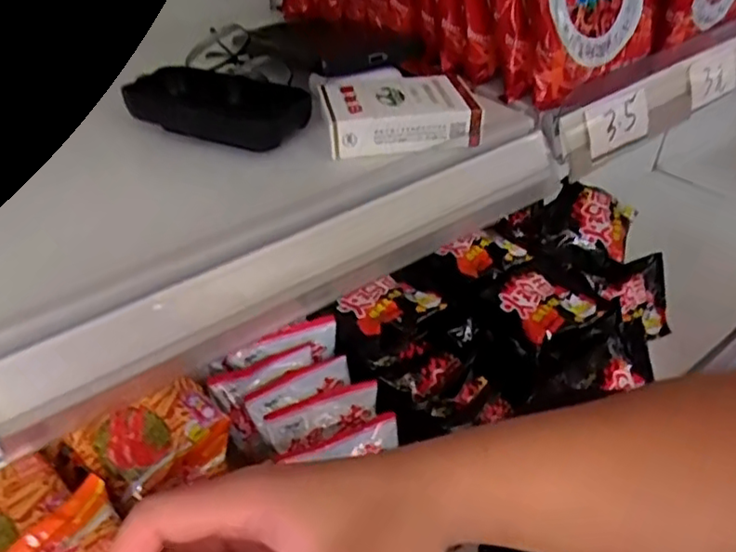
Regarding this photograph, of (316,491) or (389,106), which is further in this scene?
(389,106)

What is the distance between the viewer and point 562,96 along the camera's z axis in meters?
0.418

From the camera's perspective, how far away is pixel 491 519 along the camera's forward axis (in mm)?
297

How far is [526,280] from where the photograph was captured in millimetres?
836

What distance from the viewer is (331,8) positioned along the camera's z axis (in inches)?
20.82

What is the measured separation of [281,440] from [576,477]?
1.478 ft

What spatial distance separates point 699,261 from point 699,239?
0.294 feet

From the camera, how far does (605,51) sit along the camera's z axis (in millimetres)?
430

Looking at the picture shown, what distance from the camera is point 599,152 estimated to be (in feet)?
1.445

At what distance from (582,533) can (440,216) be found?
175 millimetres

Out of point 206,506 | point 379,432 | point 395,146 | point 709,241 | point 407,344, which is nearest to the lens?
point 206,506

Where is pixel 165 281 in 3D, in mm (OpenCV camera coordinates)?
(-87, 2, 283)

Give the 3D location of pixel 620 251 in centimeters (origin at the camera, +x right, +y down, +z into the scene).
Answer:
(35.4, -3.5, 92.1)

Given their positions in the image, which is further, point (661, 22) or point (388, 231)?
point (661, 22)

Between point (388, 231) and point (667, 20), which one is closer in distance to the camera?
point (388, 231)

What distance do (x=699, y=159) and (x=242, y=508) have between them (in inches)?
47.15

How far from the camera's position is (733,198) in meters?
1.121

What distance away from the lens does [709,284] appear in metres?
1.432

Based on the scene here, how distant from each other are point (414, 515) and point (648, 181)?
1135 millimetres

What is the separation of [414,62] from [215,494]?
34.7cm

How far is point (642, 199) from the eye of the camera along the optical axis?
4.247 ft

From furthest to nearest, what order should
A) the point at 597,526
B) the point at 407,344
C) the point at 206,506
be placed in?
1. the point at 407,344
2. the point at 597,526
3. the point at 206,506

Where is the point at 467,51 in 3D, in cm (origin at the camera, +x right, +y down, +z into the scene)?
(6.8, -15.3, 44.9)
